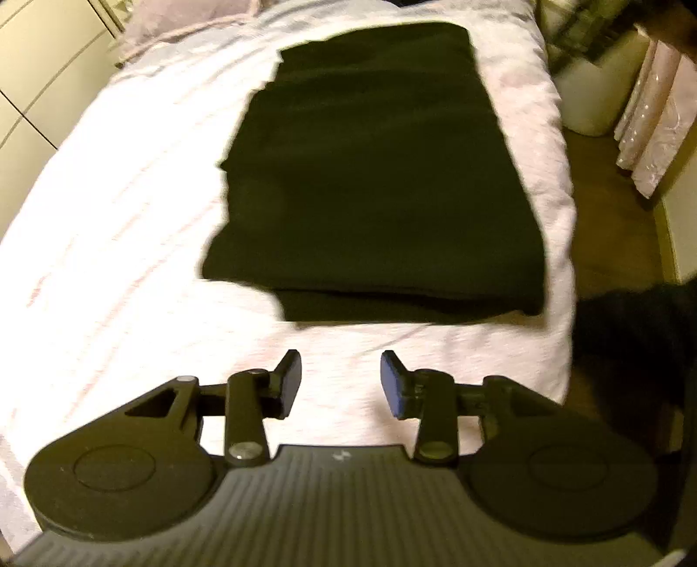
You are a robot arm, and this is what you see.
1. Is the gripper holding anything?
No, it's empty.
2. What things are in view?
Black gripper, folded dark cloth, pale bedding, pinkish pillow, pink curtain, wooden floor
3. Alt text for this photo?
An open black gripper faces a folded dark cloth lying on a bed with pale bedding.
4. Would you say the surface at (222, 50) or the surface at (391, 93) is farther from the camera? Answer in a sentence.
In this photo, of the surface at (222, 50) and the surface at (391, 93), the more distant one is the surface at (222, 50).
